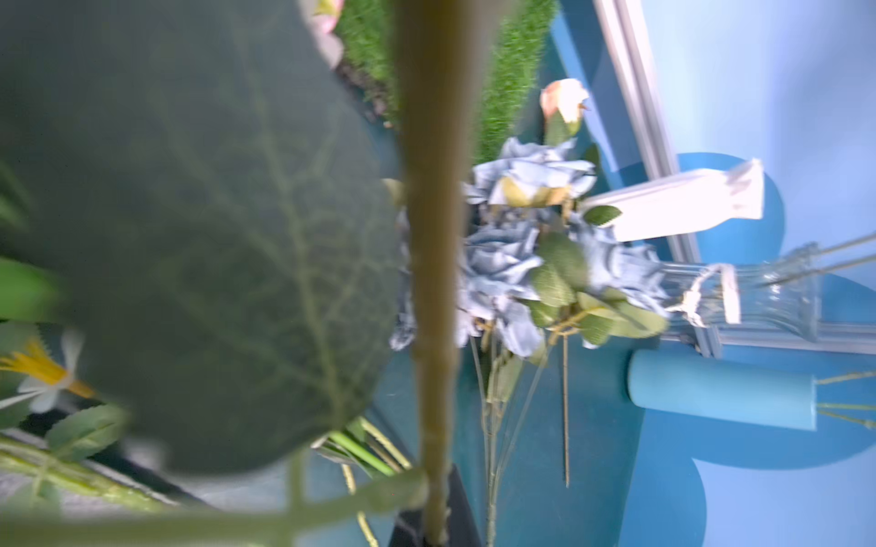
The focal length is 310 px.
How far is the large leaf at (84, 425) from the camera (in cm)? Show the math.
Physical span ≈ 1.8 cm
Endpoints: (78, 411), (97, 452)
Span in pixels = √((97 − 78)² + (452 − 411)²) = 45 px
Distance = focal length × physical span / span in pixels = 310 × 1.8 / 45 = 12.4 cm
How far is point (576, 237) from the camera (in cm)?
18.9
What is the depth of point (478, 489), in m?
0.293
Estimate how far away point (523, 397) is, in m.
0.338
